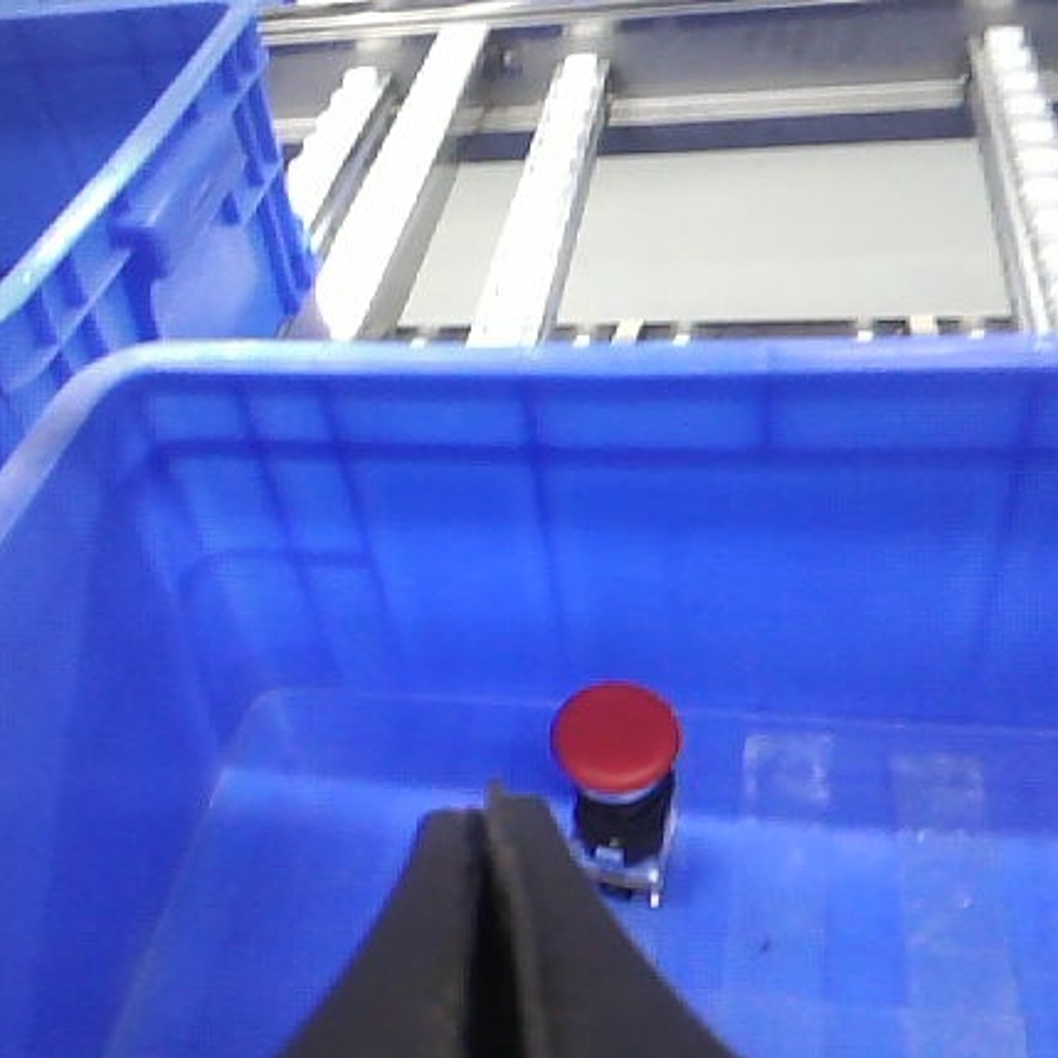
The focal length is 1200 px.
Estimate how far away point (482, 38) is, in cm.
89.1
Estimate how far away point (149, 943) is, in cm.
40.5
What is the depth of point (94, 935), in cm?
37.3
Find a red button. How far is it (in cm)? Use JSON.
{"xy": [615, 738], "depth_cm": 35.5}
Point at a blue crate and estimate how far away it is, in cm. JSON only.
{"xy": [277, 598], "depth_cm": 44.0}
